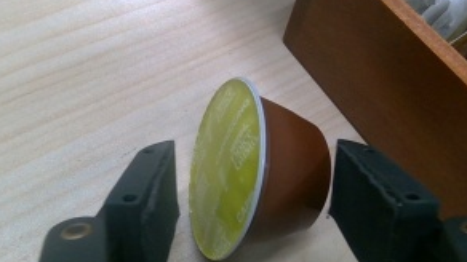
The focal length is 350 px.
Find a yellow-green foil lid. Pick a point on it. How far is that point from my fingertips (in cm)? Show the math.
Where the fingertips would meet: at (252, 168), depth ≈ 11.4 cm
Yellow-green foil lid: at (231, 147), depth ≈ 8.0 cm
Forward = object depth − fingertip depth = 8.0 − 11.4 = -3.4 cm
Right of the fingertips ≈ -0.8 cm
Down from the fingertips ≈ -0.7 cm
Total distance = √(forward² + right² + down²) = √((-3.4)² + (-0.8)² + (-0.7)²) = 3.6 cm
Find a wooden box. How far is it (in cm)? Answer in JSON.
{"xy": [416, 96], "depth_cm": 11.0}
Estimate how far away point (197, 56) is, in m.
0.152
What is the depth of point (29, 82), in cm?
13.9
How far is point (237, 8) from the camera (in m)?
0.165
